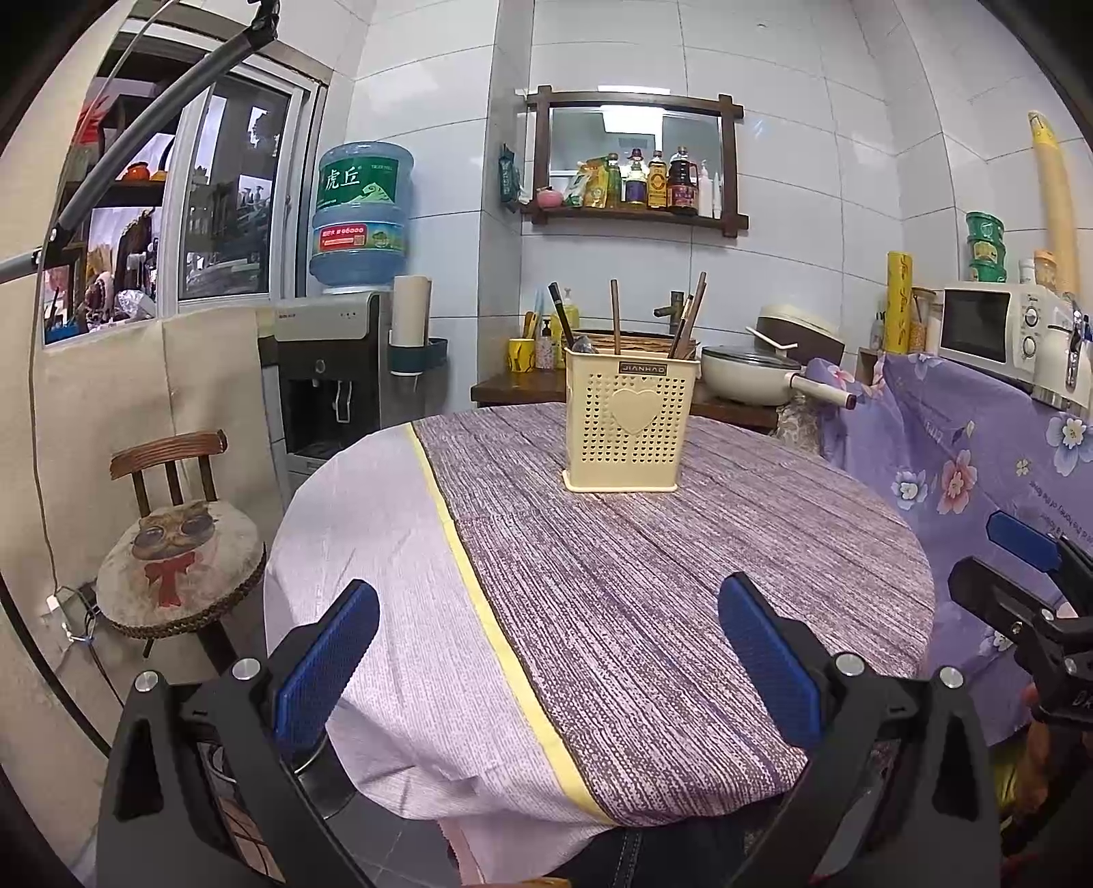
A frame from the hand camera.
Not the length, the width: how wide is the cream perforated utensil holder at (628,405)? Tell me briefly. About 0.136 m, judging by the image.
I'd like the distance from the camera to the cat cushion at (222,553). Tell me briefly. Approximately 0.455 m.
